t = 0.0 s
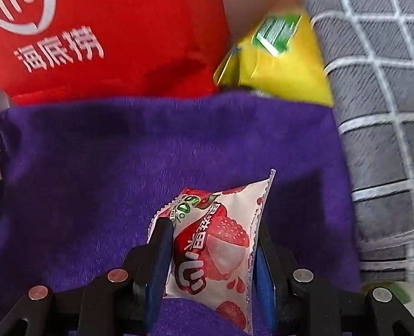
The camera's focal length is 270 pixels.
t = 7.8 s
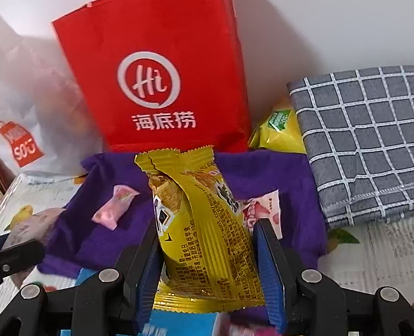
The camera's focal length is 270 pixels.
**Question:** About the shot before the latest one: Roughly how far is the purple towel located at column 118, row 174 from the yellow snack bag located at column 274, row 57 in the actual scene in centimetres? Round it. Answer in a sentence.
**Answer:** It comes to 15 centimetres.

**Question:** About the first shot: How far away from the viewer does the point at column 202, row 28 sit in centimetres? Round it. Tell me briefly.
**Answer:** About 16 centimetres from the camera.

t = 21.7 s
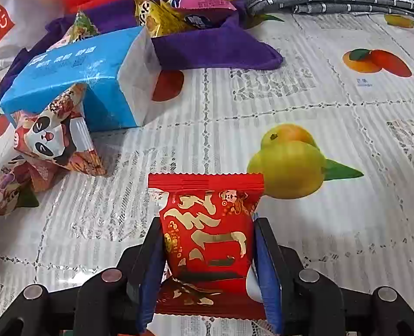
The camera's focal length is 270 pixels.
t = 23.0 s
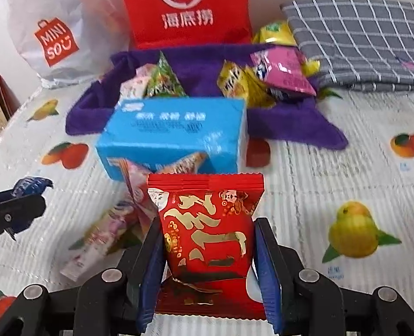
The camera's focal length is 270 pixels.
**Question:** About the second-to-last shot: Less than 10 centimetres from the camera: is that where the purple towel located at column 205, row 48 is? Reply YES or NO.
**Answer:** NO

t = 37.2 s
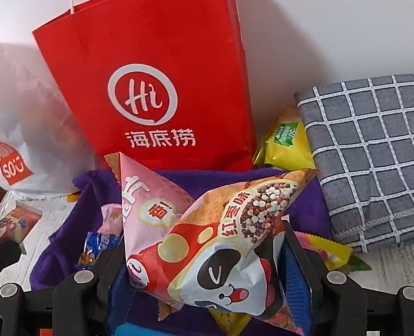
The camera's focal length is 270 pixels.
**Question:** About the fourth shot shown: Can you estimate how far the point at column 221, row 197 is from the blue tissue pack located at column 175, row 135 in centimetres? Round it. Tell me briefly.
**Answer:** roughly 15 centimetres

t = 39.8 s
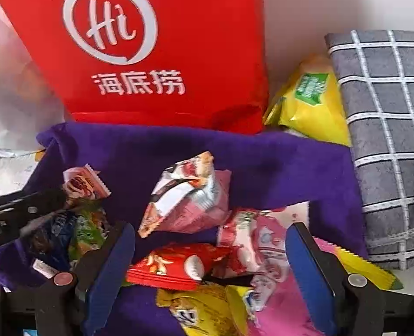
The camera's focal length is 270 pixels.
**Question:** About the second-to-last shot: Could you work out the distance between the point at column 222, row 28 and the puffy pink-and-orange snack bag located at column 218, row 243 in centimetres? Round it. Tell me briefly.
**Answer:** Around 21 centimetres.

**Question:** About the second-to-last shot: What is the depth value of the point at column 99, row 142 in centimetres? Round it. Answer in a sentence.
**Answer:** That's 35 centimetres.

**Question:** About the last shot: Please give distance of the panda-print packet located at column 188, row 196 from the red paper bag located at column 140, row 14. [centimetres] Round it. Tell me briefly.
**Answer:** About 14 centimetres apart.

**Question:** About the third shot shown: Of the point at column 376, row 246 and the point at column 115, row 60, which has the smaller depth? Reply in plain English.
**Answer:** The point at column 376, row 246, by the look of it.

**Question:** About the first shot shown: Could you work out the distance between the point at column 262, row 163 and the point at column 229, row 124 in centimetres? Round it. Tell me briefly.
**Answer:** Roughly 3 centimetres in a straight line.

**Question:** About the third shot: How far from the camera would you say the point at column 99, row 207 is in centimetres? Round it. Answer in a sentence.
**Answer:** The point at column 99, row 207 sits about 18 centimetres away.

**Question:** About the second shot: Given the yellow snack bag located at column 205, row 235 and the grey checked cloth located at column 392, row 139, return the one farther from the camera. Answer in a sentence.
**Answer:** I think the grey checked cloth.

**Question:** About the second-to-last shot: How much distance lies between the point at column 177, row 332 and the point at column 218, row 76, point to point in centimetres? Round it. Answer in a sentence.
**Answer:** I'd say 25 centimetres.

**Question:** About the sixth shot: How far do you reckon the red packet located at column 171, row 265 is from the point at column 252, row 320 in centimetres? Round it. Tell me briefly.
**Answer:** 6 centimetres

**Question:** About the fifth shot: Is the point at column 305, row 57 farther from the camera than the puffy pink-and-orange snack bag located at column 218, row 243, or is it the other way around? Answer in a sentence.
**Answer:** I'd go with the point at column 305, row 57.

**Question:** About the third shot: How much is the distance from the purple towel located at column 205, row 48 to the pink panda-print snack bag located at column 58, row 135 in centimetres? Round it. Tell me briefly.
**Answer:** Roughly 16 centimetres in a straight line.

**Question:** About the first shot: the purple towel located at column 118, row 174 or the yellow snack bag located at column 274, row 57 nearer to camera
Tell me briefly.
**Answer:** The yellow snack bag, I think.

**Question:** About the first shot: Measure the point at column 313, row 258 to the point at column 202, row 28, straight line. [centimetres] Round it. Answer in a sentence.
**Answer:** I'd say 15 centimetres.

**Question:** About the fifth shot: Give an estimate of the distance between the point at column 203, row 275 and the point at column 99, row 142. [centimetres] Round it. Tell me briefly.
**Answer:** About 32 centimetres, straight-line.

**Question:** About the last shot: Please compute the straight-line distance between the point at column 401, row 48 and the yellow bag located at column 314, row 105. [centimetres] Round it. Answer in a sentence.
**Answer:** I'd say 12 centimetres.

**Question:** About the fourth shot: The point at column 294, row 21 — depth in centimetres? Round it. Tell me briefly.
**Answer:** About 42 centimetres.

